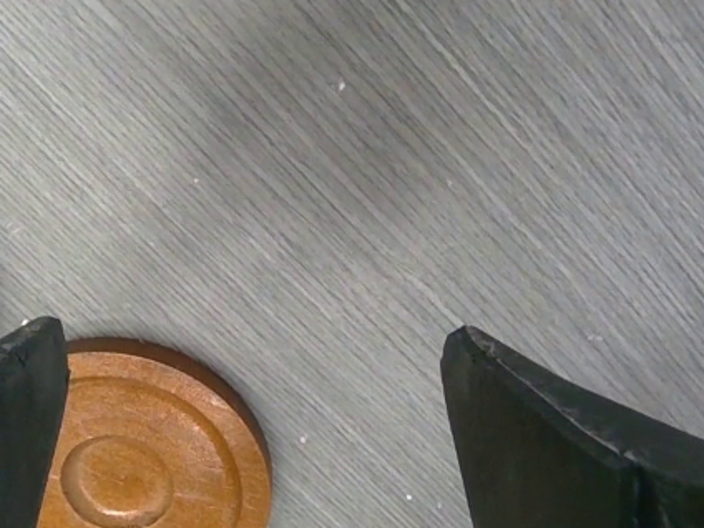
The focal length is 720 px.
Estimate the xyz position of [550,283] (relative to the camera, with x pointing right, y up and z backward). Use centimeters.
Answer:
(6.3, -0.6, -23.9)

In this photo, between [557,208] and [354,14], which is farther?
[557,208]

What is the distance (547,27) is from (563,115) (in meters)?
0.026

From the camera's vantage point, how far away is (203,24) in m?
0.205

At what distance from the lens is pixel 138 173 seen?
219mm

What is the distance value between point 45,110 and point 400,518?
0.188m

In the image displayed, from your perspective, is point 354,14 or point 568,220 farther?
point 568,220

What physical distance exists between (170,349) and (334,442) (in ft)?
0.219

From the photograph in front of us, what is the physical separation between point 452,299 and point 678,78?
9.2 cm

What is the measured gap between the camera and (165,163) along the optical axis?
21.8cm

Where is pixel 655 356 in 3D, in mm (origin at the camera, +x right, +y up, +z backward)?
(99, -30, -250)

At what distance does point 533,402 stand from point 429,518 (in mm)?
181

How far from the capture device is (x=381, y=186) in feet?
0.738

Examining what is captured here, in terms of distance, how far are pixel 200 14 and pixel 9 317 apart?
0.120 m

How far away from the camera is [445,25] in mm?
210

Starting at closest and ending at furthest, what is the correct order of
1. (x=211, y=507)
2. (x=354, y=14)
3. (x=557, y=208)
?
(x=354, y=14)
(x=557, y=208)
(x=211, y=507)

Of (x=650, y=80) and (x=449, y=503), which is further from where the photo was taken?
(x=449, y=503)

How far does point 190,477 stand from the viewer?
248mm

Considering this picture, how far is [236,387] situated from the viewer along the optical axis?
24.6 cm

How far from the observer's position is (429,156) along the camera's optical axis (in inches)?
8.76

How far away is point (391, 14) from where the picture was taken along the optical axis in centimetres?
20.8

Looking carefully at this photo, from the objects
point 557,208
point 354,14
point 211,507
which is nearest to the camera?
point 354,14

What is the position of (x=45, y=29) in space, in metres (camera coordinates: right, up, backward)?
(-0.091, 0.070, -0.202)
